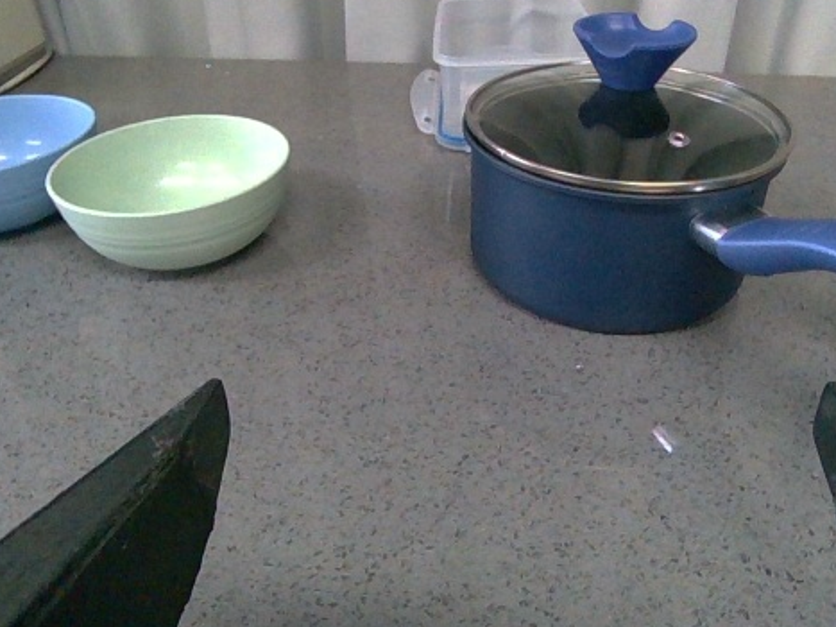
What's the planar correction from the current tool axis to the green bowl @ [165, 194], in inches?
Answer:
Left 7.8 in, then down 5.6 in.
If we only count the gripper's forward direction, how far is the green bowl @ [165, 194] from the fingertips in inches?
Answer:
13.7 in.
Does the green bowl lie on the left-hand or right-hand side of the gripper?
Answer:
Left.
